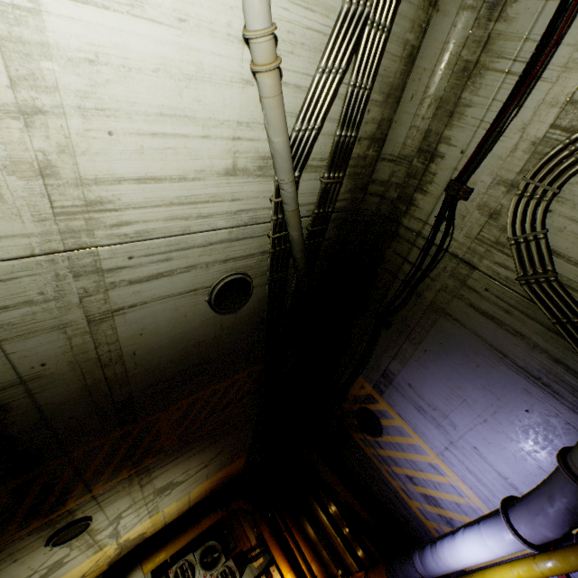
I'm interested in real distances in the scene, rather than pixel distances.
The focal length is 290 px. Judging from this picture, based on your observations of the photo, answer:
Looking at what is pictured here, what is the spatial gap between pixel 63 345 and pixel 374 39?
17.7 ft

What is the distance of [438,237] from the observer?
5074 mm

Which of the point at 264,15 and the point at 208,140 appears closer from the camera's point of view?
the point at 264,15

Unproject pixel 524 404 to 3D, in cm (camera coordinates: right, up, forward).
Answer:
(380, -186, 467)

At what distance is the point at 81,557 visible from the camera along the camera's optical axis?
775 cm

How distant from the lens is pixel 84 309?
3516 mm

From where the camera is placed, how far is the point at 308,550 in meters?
10.2

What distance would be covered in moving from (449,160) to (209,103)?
12.4 feet

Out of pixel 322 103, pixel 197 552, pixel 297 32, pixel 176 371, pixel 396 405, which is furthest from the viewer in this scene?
pixel 197 552

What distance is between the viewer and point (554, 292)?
13.0 ft

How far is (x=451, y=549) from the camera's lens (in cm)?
507

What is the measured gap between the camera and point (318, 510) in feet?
36.9

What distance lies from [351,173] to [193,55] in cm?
301

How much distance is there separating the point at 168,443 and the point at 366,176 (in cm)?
728

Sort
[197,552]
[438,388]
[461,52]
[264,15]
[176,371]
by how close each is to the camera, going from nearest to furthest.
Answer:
[264,15], [461,52], [176,371], [438,388], [197,552]

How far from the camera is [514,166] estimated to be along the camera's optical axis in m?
4.02

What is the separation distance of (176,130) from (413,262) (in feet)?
14.9

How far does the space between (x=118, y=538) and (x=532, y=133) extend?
43.7 ft

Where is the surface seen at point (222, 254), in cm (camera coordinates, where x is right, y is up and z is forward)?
(-99, 52, 430)

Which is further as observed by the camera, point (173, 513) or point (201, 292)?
point (173, 513)

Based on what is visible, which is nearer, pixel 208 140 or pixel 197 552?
pixel 208 140

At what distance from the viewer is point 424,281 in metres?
5.47

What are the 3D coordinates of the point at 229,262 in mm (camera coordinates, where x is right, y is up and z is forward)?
(-919, 414, 4488)
